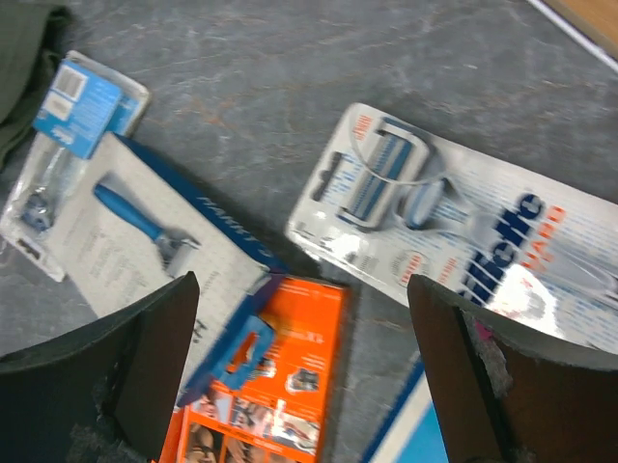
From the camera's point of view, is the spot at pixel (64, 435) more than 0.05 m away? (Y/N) Y.
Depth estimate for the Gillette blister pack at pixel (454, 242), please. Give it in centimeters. ~22.2 cm.
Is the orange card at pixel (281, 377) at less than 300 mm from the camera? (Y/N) Y.
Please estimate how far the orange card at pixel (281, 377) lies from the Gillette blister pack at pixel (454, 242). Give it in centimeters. ~14.0 cm.
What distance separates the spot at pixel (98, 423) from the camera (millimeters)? ~79 mm.
